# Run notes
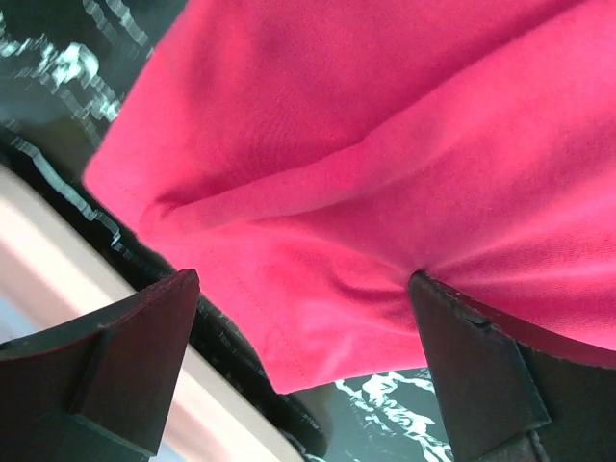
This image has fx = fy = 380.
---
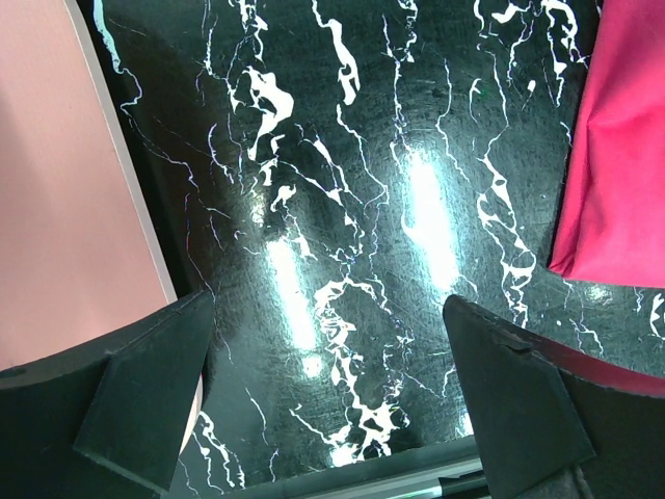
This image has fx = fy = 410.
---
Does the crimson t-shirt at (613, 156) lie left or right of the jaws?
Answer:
Right
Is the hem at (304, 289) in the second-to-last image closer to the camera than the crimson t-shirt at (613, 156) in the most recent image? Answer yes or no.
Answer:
Yes
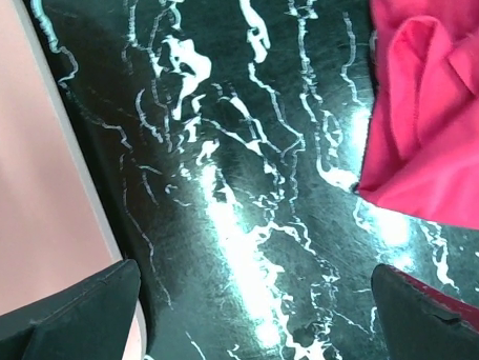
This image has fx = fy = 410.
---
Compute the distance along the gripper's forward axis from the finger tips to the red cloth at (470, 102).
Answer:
162 mm
